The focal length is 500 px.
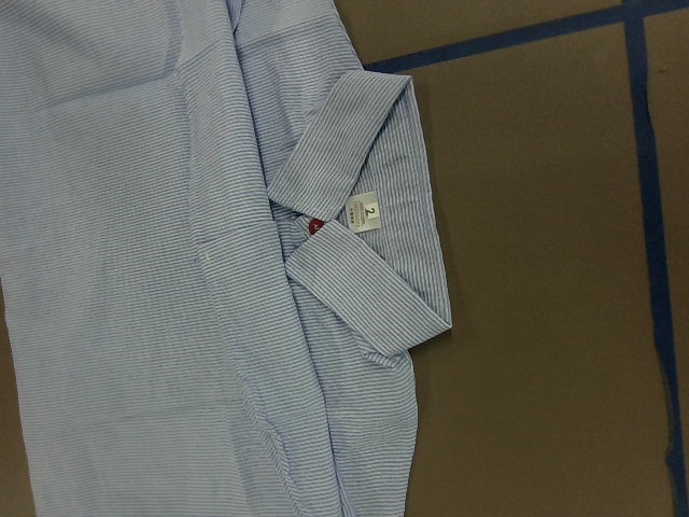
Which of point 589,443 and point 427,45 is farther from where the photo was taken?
point 427,45

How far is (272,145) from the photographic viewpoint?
35.7cm

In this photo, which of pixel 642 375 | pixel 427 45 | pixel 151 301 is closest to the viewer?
pixel 642 375

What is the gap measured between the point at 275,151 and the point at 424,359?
17.8cm

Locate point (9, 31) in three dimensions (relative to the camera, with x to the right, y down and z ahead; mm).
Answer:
(-301, -201, 442)

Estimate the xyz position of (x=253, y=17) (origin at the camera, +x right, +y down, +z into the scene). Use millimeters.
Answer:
(-67, -175, 363)

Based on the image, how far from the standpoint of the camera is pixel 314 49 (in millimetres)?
344

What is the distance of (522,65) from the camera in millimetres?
305

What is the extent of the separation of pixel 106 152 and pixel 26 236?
11.3 cm

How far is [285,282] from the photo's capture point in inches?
13.57

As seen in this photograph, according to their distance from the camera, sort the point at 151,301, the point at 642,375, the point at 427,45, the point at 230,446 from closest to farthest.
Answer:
the point at 642,375 → the point at 427,45 → the point at 230,446 → the point at 151,301

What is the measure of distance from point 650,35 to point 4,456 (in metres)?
0.596

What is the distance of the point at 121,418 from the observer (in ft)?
1.304

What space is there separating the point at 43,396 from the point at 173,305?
0.519ft

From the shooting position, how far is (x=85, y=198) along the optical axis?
414mm

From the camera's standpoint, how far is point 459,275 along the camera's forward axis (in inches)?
12.51

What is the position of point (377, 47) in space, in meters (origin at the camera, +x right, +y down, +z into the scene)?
(0.021, -0.141, 0.336)

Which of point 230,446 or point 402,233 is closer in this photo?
point 402,233

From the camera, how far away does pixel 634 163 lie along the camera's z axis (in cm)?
28.5

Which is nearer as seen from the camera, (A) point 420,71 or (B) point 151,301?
(A) point 420,71

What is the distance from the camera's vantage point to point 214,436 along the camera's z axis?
1.211ft

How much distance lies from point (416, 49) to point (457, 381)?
21.8 cm

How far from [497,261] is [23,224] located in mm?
402
